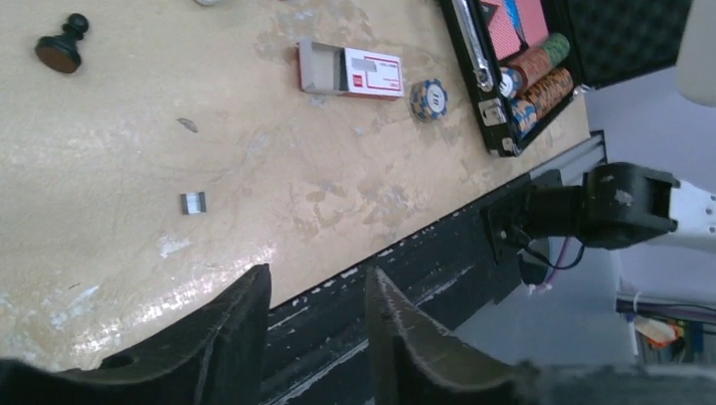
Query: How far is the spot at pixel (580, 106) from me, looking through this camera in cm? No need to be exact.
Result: 71
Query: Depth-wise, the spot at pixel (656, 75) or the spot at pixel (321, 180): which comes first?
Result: spot at pixel (321, 180)
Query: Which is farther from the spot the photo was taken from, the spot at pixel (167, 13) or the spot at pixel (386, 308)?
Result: spot at pixel (167, 13)
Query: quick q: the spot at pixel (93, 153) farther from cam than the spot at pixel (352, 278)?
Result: no
